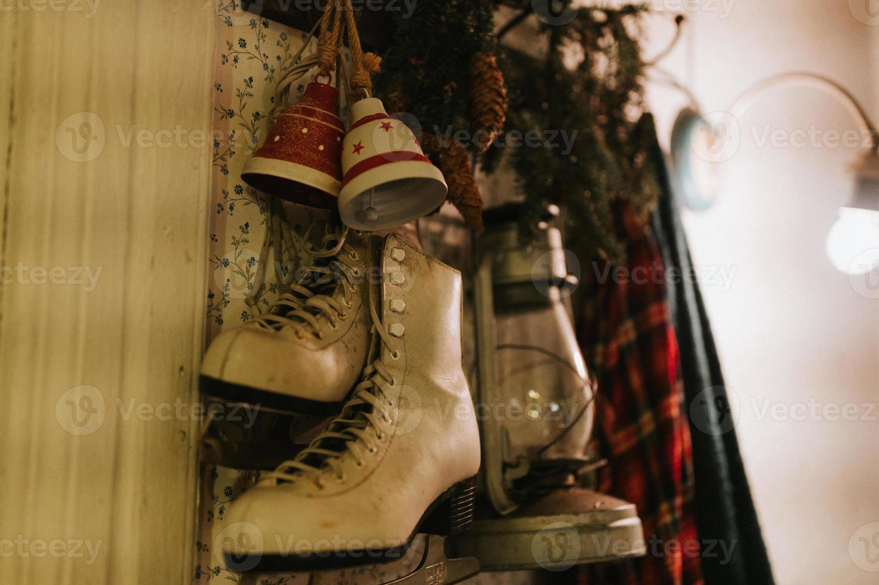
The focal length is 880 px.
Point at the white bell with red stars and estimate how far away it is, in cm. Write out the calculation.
Pixel: (384, 172)
Endpoints: (365, 99), (400, 224)
Size in the image = √((400 - 365)² + (224 - 99)²) = 130 px
True size ≈ 7.8 cm
Depth = focal length × true size / size in the image = 880 × 7.8 / 130 = 52.8 cm
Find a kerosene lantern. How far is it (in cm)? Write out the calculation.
Pixel: (534, 412)
Endpoints: (511, 204), (553, 568)
Size in the image = √((553 - 511)² + (568 - 204)²) = 366 px
True size ≈ 29.6 cm
Depth = focal length × true size / size in the image = 880 × 29.6 / 366 = 71.2 cm
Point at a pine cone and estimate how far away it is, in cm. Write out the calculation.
Pixel: (458, 178)
Endpoints: (431, 134), (483, 230)
Size in the image = √((483 - 431)² + (230 - 134)²) = 109 px
True size ≈ 7.6 cm
Depth = focal length × true size / size in the image = 880 × 7.6 / 109 = 61.4 cm
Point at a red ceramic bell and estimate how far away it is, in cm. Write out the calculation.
Pixel: (301, 151)
Endpoints: (283, 198), (329, 85)
Size in the image = √((329 - 283)² + (198 - 85)²) = 122 px
True size ≈ 7.5 cm
Depth = focal length × true size / size in the image = 880 × 7.5 / 122 = 54.1 cm
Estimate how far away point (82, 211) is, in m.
0.534
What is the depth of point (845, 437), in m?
1.033
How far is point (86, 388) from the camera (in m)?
0.519
